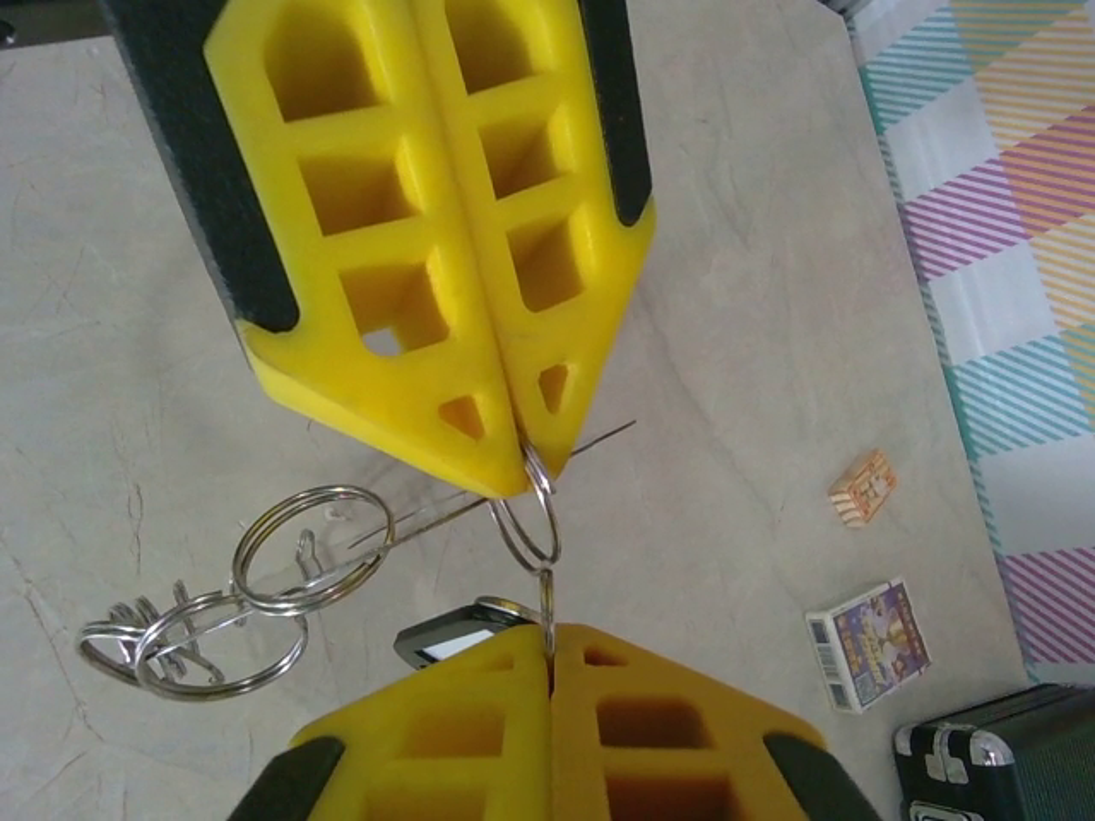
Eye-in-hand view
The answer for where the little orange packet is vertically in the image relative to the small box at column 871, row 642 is up.
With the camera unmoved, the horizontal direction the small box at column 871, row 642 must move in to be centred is left.
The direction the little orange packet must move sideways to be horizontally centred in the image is left.
